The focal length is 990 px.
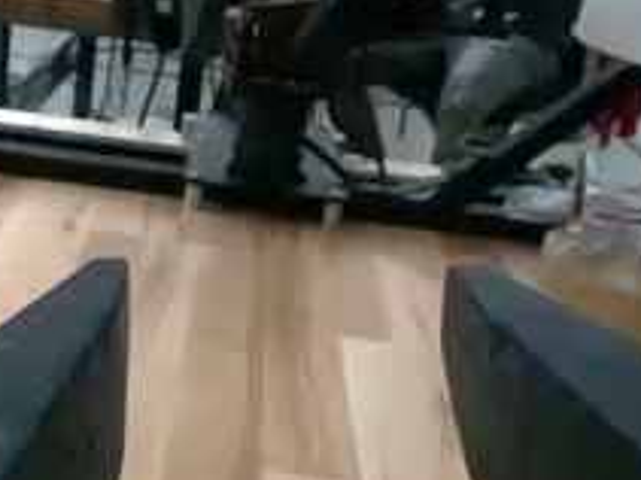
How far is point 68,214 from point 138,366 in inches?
7.86

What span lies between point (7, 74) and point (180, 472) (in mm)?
1745

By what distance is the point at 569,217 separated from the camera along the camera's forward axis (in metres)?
0.762

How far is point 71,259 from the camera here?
23.04 inches

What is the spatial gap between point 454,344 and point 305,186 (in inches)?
25.43

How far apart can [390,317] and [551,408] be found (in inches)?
19.88

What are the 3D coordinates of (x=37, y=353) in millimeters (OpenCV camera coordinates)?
(-23, 9, 80)

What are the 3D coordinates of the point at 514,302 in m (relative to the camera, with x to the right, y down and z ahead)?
(0.018, 0.006, 0.097)

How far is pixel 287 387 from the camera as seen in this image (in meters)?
0.494

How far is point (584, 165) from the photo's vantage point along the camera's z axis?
29.47 inches

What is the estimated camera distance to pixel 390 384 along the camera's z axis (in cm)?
51.5

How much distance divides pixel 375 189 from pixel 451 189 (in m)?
0.059

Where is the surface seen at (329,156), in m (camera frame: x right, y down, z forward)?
(0.005, -0.067, 0.787)

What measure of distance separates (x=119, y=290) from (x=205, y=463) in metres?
0.337

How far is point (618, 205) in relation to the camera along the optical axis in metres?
0.745

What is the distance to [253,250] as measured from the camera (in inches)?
25.48

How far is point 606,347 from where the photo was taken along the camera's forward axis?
88 mm

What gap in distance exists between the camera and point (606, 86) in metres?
0.725
